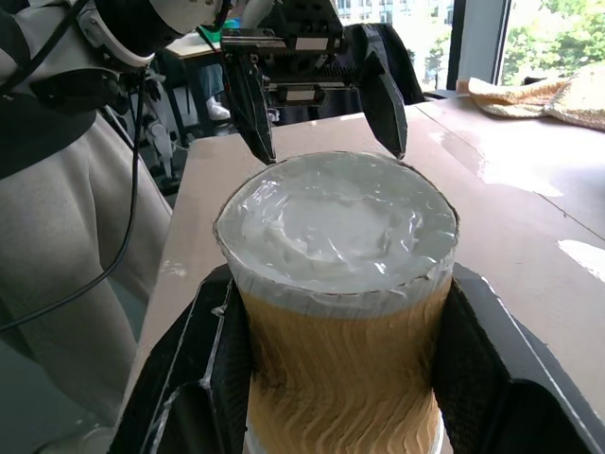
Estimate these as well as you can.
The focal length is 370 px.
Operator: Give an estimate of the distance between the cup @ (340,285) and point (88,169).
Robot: 65 centimeters
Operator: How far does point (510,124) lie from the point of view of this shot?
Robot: 55 centimeters
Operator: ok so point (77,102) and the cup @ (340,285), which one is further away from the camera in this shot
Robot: Point (77,102)
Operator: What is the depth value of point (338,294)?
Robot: 6 centimeters
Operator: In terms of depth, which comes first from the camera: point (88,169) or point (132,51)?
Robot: Point (132,51)
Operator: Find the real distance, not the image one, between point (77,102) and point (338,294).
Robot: 31 centimeters
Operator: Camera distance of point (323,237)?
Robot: 8 centimeters
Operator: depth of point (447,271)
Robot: 7 centimeters
